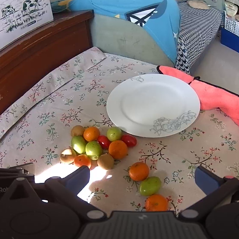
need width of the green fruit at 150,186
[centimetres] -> Probably around 3.6cm.
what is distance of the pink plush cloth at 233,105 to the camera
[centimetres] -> Depth: 31.4cm.
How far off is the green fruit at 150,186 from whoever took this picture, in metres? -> 0.224m, roughly.
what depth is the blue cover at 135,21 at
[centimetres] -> 40.2cm or so.
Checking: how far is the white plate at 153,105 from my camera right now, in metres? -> It's 0.356m away.
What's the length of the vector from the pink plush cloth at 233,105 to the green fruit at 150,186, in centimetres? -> About 25.1cm.
